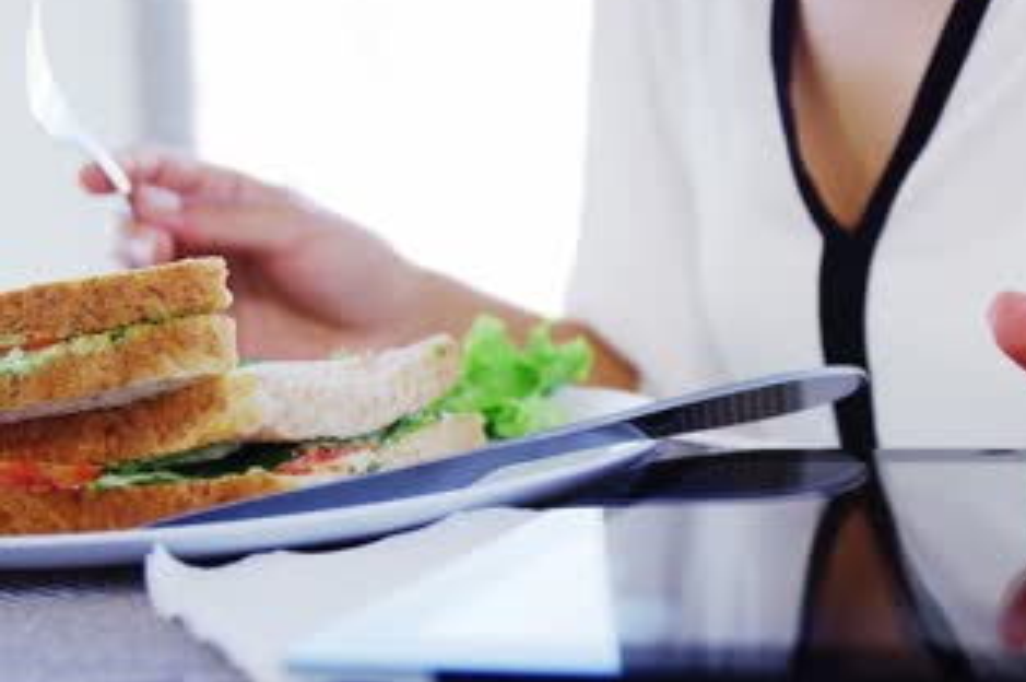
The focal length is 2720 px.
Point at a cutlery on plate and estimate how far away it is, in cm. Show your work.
Position in the image: (562, 441)
Endpoints: (155, 526), (863, 375)
Apparent size = sqrt((863 - 155)^2 + (526 - 375)^2) = 724 px
Physical size: about 19.6 cm
Depth = focal length * physical size / apparent size = 2720 * 19.6 / 724 = 73.6 cm
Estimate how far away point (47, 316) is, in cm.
88.2
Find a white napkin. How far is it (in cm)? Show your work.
Position in the image: (306, 588)
Endpoints: (162, 614), (529, 516)
Apparent size = sqrt((529 - 162)^2 + (614 - 516)^2) = 380 px
Physical size: about 8.9 cm
Depth = focal length * physical size / apparent size = 2720 * 8.9 / 380 = 63.7 cm
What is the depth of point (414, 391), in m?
0.95
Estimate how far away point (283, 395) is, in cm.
89.0
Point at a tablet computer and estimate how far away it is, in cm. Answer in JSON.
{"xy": [880, 588], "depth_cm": 55.9}
